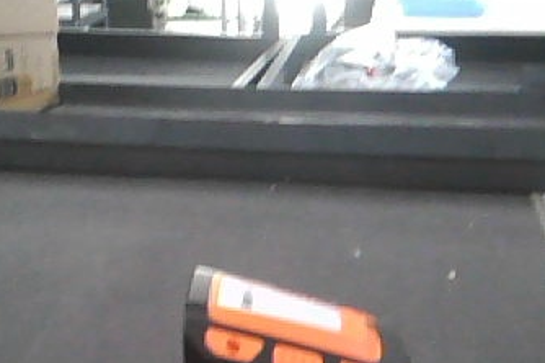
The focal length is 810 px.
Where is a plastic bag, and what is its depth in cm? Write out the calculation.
Pixel: (367, 58)
Edge pixels: (317, 56), (454, 59)
Size in pixels = √((454 − 317)² + (59 − 56)²) = 137 px
Real size ≈ 27.3 cm
Distance = focal length × real size ÷ size in pixels = 810 × 27.3 ÷ 137 = 161.4 cm
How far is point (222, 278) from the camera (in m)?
0.356
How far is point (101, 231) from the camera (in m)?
0.843
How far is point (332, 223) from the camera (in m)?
0.843
